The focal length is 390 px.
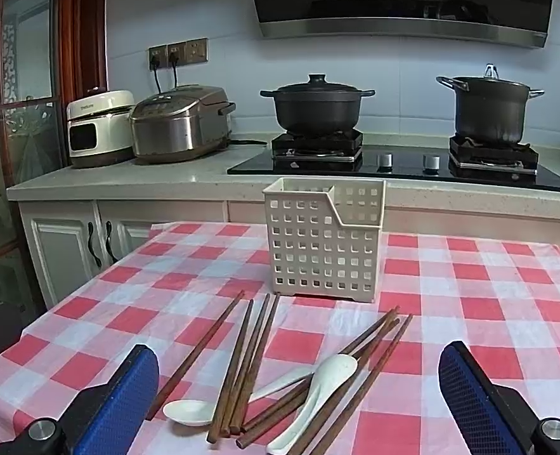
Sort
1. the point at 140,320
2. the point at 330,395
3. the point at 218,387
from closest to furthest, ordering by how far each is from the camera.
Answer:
the point at 330,395, the point at 218,387, the point at 140,320

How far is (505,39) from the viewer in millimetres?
939

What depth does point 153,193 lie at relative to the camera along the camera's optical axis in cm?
85.8

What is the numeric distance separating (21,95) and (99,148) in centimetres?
50.8

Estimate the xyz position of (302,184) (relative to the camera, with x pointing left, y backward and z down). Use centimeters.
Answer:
(-3.2, -54.8, -6.0)

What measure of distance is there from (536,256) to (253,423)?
0.57 m

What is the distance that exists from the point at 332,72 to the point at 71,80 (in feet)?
3.42

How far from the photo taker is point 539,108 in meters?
1.04

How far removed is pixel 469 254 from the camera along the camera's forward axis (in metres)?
0.62

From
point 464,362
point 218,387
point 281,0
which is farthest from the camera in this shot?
point 281,0

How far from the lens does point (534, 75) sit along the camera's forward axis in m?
1.01

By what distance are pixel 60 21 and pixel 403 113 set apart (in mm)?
1378

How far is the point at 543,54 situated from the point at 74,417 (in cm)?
142.3

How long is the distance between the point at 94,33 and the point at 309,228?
1430mm

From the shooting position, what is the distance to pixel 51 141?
1.50 m

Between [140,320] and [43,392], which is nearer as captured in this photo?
[43,392]

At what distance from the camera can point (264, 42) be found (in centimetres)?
124.2

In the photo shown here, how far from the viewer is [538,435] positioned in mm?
65

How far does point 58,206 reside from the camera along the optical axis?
3.243 feet

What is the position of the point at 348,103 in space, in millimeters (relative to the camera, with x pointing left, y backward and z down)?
(-167, -926, -308)

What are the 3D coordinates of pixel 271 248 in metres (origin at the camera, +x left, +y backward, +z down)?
(0.011, -0.507, 0.027)
